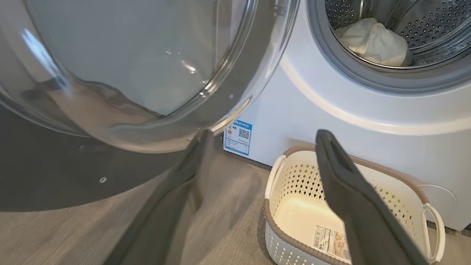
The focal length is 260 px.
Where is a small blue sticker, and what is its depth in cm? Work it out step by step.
Location: (238, 131)
Opposite edges: (223, 135), (250, 139)
Span in the image = sqrt((250 - 223)^2 + (139 - 135)^2) = 27 px
Physical span: about 7.1 cm
Distance from the camera = focal length * physical span / span in the image = 260 * 7.1 / 27 = 68.4 cm
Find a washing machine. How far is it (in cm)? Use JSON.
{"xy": [440, 99], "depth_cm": 45.4}
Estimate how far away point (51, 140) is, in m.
0.222
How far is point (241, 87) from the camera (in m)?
0.339
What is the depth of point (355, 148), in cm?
55.7
